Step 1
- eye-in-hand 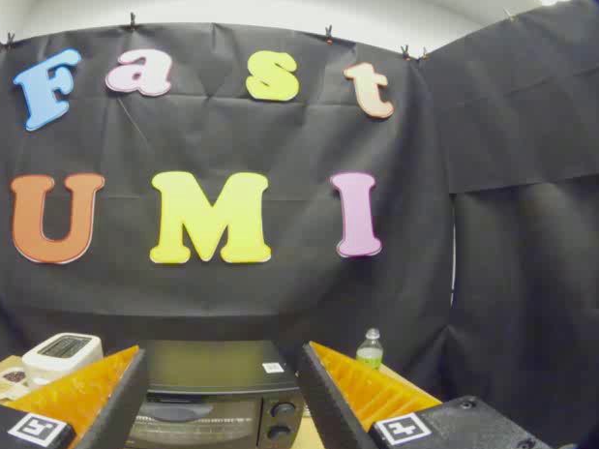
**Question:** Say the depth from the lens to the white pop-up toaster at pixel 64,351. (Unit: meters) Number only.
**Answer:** 0.45

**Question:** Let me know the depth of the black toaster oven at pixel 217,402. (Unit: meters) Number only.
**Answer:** 0.35

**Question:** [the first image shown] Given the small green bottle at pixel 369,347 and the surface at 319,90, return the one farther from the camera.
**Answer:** surface at 319,90

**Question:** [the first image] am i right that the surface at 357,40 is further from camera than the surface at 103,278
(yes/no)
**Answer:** Yes.

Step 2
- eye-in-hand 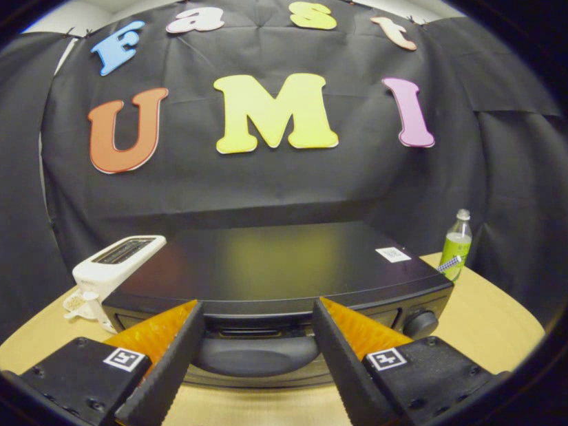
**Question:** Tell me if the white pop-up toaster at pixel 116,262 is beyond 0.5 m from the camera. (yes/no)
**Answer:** No.

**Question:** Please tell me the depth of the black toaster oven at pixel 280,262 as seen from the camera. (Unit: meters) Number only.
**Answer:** 0.22

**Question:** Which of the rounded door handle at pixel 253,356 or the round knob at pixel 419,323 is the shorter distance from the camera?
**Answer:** rounded door handle

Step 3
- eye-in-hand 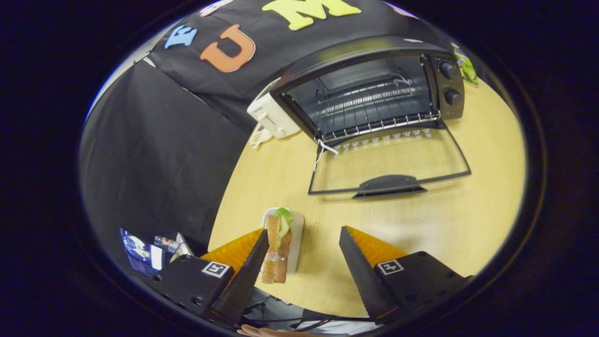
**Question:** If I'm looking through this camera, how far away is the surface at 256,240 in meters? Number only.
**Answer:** 0.11

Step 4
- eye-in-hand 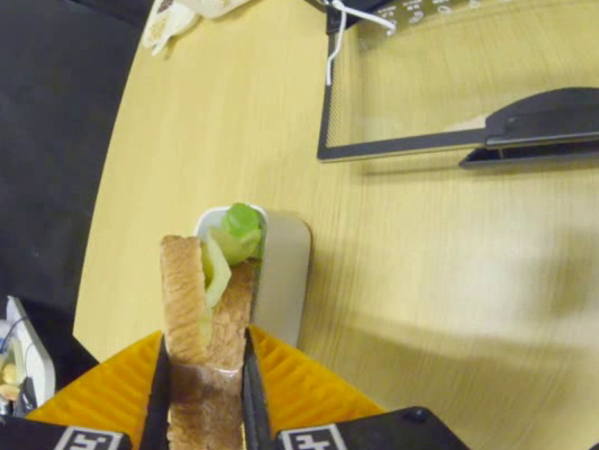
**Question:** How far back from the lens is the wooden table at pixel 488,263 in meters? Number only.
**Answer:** 0.17

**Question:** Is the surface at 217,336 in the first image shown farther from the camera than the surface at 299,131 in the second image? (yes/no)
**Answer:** Yes.

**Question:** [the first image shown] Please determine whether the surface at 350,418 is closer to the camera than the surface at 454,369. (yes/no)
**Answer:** Yes.

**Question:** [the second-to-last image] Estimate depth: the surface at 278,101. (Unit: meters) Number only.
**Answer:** 0.23

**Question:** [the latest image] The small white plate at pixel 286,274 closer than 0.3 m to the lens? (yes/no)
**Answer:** Yes.

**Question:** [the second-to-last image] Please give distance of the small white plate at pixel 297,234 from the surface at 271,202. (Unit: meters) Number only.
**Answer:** 0.13

